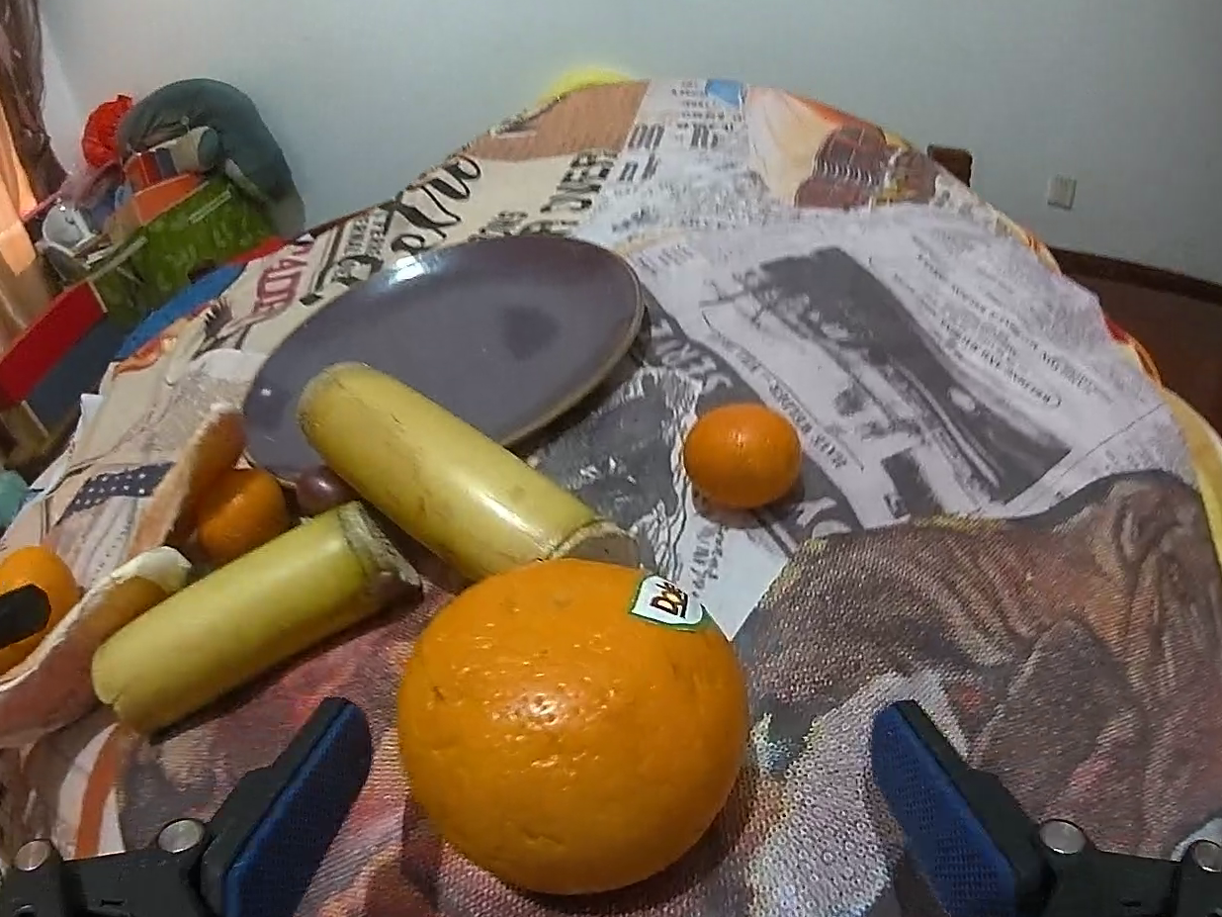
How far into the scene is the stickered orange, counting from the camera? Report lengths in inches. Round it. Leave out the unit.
3
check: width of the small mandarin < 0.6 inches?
Nope
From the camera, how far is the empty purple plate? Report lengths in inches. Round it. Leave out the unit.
11
